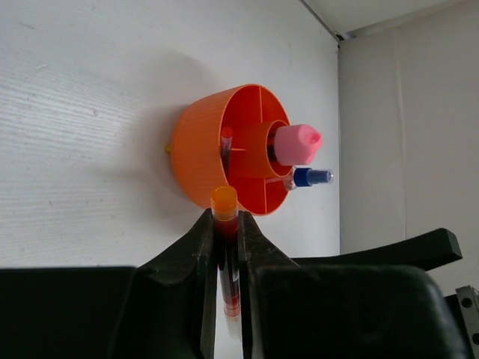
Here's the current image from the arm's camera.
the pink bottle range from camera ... 0.29m.
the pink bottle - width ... 0.05m.
